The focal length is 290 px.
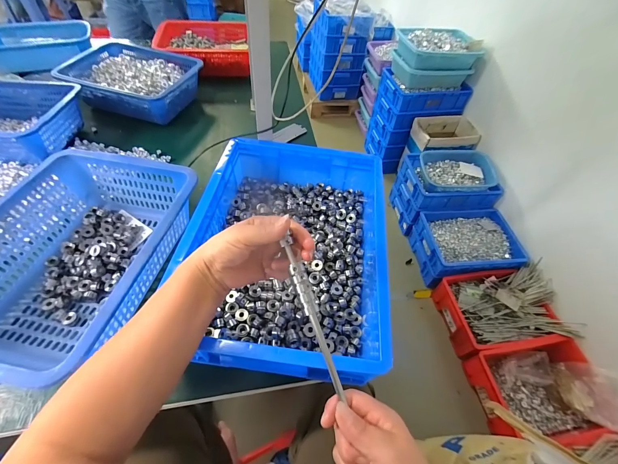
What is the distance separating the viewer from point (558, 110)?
1.239 meters

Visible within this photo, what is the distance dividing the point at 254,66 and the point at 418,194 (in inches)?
45.79

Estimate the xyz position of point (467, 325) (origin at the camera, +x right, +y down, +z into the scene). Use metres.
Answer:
(0.623, 0.369, 1.141)

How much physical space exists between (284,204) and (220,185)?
0.410ft

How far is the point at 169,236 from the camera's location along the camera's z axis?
432 mm

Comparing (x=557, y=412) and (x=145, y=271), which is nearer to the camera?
(x=145, y=271)

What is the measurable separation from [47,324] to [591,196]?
5.663ft

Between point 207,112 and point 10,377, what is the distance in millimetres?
747

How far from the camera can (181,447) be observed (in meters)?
0.530

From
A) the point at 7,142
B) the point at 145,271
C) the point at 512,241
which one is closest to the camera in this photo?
the point at 145,271

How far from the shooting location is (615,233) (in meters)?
1.080

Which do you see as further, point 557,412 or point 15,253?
point 557,412

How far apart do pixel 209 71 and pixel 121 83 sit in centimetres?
26.0

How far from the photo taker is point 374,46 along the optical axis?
1.874m

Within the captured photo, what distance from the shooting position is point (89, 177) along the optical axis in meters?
0.562

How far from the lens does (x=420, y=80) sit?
4.926ft

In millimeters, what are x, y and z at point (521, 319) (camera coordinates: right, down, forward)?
(879, 359, 1196)

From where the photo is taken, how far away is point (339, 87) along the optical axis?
7.243ft

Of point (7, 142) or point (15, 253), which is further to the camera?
point (7, 142)

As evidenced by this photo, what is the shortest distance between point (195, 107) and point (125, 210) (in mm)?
436

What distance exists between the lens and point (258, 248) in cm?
34.0

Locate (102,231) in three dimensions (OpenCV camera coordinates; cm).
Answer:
(-38.4, -0.1, 53.9)

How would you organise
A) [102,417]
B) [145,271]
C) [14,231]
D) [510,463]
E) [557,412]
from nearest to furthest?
[102,417], [145,271], [14,231], [510,463], [557,412]
